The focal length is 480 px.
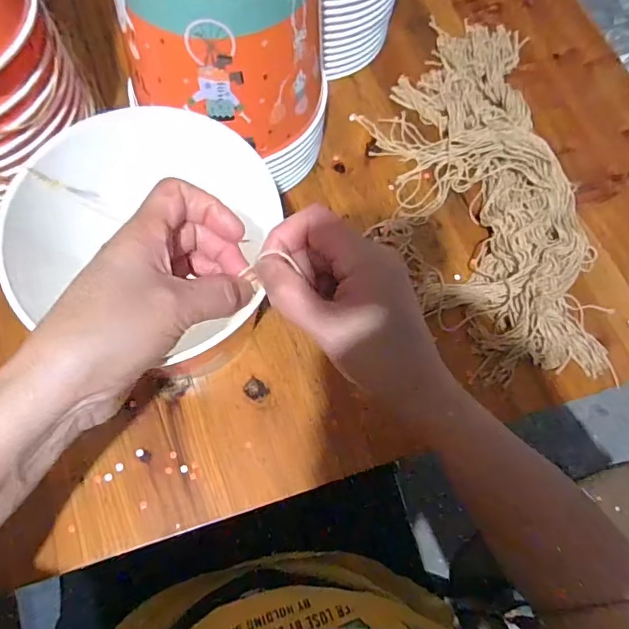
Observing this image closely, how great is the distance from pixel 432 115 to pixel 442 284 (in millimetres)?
183

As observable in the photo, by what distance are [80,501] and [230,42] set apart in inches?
13.22

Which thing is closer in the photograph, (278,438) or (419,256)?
(278,438)

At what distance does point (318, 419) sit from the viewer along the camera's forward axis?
0.381m

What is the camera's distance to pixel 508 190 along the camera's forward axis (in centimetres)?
44.8

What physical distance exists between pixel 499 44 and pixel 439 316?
0.317 meters

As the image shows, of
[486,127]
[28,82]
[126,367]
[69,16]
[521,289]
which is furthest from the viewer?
[69,16]

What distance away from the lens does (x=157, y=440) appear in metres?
0.367

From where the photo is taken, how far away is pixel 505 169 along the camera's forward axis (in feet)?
1.492

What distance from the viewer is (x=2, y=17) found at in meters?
0.302

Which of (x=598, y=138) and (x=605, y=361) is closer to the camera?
(x=605, y=361)

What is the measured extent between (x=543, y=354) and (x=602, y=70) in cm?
33.1

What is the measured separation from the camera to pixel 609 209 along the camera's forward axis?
47.6 centimetres

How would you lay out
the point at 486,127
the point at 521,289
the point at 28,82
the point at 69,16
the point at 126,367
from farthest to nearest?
the point at 69,16
the point at 486,127
the point at 521,289
the point at 28,82
the point at 126,367

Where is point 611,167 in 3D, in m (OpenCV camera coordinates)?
(0.288, -0.142, 0.490)

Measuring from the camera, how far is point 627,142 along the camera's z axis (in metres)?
0.499

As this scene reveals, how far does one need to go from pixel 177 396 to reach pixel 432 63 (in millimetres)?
423

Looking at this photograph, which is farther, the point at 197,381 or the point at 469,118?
the point at 469,118

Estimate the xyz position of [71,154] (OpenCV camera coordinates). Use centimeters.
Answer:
(-15.1, -9.9, 29.3)

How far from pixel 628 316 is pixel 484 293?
0.133 meters

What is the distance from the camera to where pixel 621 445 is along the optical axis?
3.630ft

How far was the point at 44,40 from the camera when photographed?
1.137ft

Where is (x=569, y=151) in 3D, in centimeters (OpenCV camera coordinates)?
(25.1, -16.1, 49.7)
